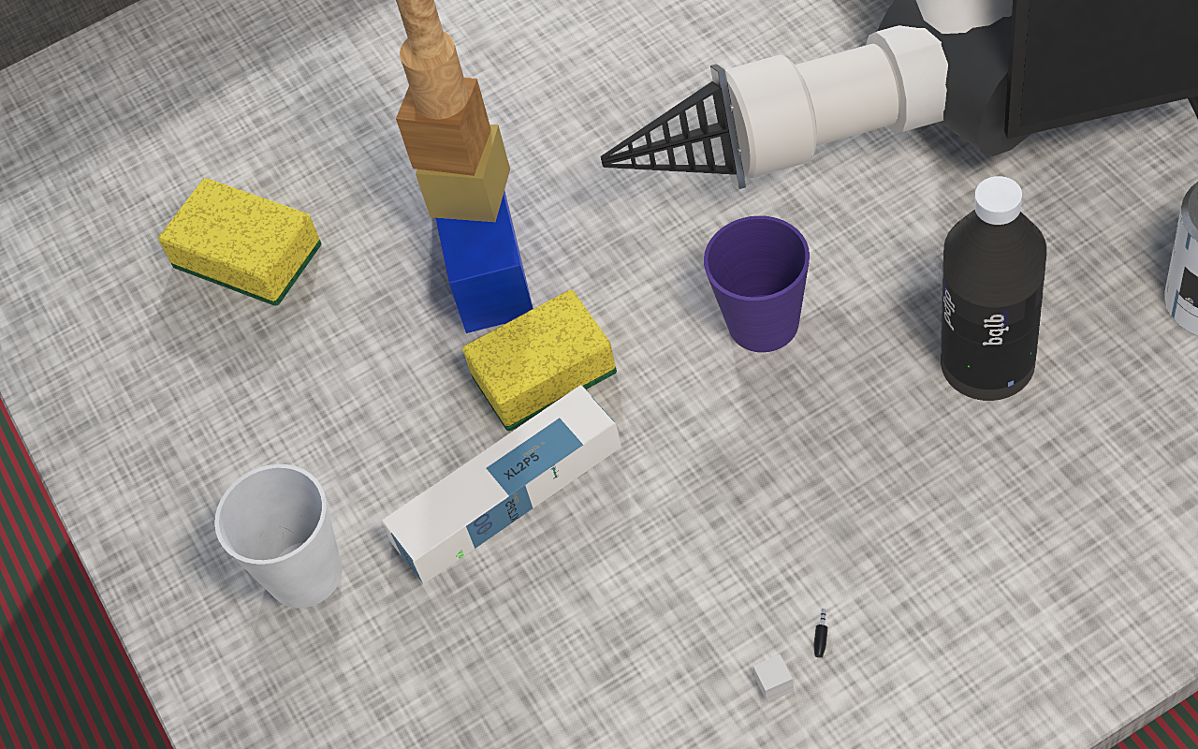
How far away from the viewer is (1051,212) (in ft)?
4.766

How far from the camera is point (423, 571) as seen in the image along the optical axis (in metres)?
1.333

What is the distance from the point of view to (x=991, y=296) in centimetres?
126.0

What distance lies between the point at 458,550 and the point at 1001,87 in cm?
51.9

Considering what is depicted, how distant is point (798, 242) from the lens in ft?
4.501

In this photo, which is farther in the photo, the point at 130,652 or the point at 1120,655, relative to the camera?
the point at 130,652

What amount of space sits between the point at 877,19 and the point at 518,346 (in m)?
0.449

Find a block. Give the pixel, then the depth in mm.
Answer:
(445, 136), 1362 mm

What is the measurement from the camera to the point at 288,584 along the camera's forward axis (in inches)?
51.41

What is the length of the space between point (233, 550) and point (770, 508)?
379 millimetres

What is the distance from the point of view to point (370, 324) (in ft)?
4.862

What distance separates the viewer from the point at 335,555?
1.332 meters

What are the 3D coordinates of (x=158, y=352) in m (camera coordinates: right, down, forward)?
(-0.351, -0.018, 1.495)

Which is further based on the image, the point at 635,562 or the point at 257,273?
the point at 257,273

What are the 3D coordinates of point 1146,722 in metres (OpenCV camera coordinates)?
(0.363, 0.230, 1.242)

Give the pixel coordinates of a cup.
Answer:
(277, 528)

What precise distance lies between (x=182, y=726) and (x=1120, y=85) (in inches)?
32.20

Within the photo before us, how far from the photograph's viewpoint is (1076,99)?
138.3 centimetres

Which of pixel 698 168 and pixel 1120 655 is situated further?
pixel 698 168
